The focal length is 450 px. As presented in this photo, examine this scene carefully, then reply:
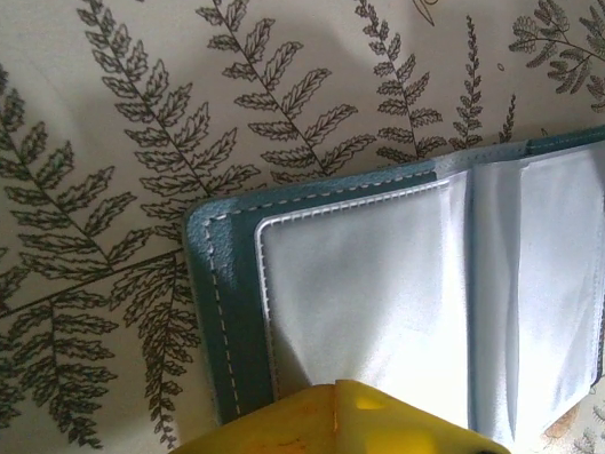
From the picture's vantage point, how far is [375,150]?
0.329 feet

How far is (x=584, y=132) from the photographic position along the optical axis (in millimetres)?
138

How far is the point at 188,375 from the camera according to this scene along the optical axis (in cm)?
8.2

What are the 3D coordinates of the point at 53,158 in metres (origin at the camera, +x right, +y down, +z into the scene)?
(-0.036, -0.010, 0.067)

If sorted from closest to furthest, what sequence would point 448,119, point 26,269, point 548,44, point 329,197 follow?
point 26,269, point 329,197, point 448,119, point 548,44

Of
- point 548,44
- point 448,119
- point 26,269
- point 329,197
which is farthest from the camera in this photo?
point 548,44

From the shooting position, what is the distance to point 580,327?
148 millimetres

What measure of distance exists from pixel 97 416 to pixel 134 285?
23mm

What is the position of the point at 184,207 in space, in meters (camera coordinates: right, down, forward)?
(-0.020, -0.003, 0.078)

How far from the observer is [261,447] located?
0.229 feet

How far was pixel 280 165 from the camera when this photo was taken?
8.7cm

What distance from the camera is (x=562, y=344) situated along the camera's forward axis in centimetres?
14.2

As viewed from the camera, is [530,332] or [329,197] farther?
[530,332]

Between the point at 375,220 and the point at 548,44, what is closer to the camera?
the point at 375,220

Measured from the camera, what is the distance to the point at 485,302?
118mm

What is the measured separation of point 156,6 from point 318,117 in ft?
0.114

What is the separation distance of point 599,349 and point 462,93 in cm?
12.1

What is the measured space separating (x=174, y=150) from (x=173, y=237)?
0.048 ft

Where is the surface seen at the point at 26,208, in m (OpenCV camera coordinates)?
(-0.039, -0.003, 0.066)

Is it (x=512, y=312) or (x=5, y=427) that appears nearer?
(x=5, y=427)

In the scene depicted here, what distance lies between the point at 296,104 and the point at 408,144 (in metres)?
0.032

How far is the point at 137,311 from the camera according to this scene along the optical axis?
0.248 ft

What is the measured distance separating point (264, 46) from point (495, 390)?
0.109 meters
